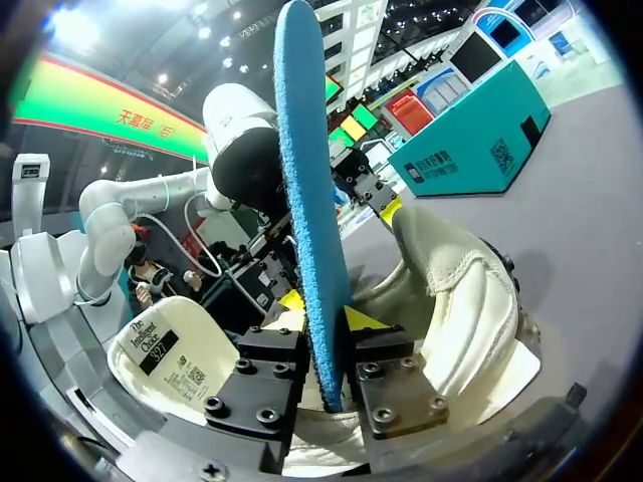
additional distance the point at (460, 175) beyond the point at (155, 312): 0.205 metres
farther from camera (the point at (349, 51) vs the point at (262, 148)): the point at (349, 51)
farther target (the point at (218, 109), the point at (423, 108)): the point at (423, 108)
